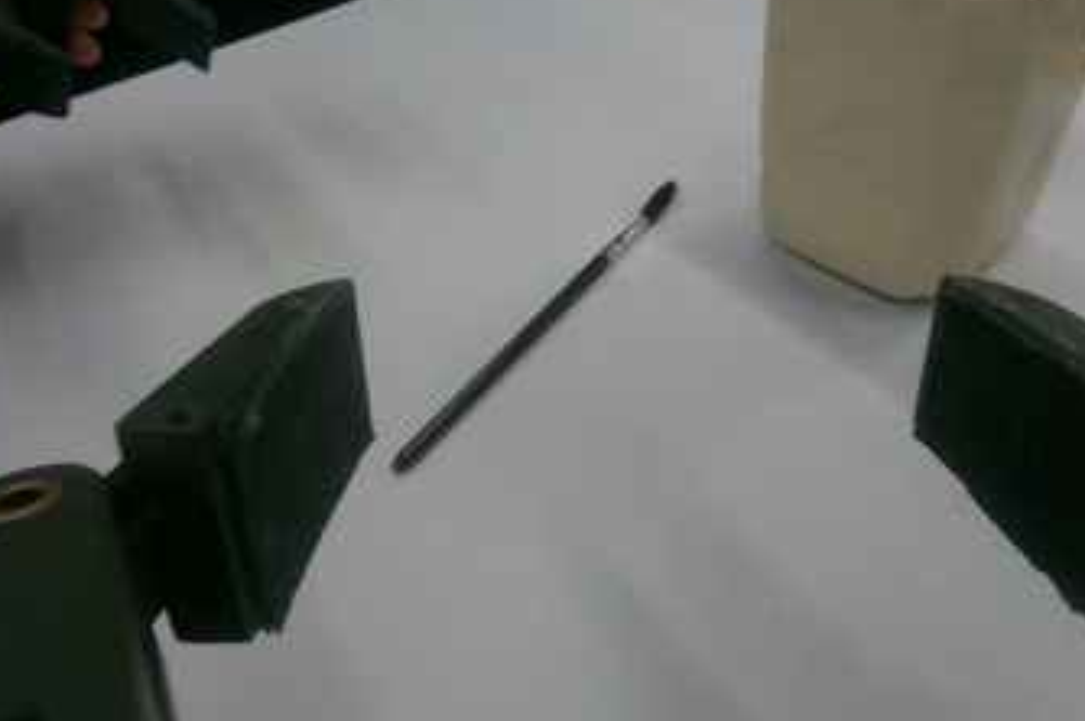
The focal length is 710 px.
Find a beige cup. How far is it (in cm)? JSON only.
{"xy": [930, 40], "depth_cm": 18.2}
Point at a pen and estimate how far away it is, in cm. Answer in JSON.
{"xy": [654, 209], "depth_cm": 29.8}
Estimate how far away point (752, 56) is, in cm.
39.8
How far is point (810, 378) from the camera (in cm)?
22.8
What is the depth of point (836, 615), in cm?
17.3
